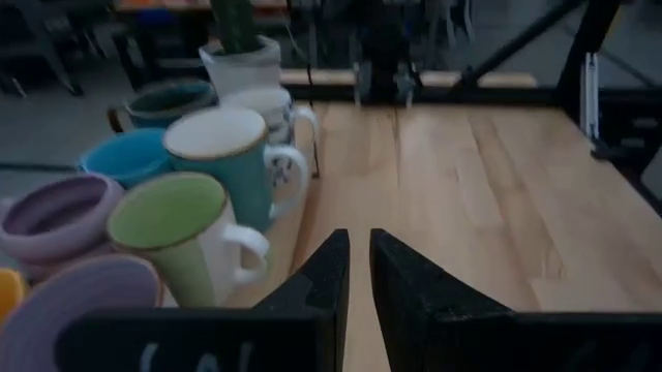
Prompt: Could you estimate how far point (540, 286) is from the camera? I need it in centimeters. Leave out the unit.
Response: 36.4

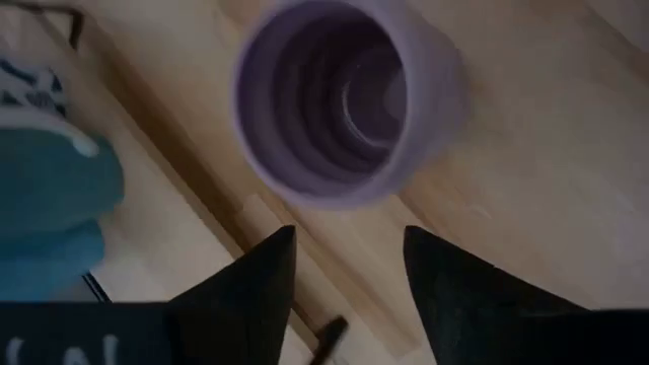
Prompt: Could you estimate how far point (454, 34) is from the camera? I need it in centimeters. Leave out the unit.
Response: 19.0

